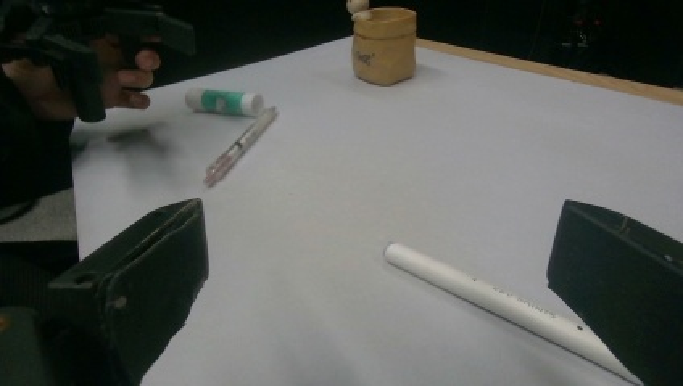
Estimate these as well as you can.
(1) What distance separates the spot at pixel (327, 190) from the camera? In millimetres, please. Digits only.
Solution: 274
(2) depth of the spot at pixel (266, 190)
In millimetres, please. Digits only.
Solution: 281
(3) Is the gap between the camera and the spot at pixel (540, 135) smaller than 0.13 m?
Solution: No.
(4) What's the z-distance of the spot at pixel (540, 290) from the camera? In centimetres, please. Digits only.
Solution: 18.4
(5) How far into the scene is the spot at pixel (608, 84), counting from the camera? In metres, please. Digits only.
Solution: 0.432
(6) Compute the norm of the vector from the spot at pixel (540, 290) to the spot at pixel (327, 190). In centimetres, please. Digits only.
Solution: 15.6
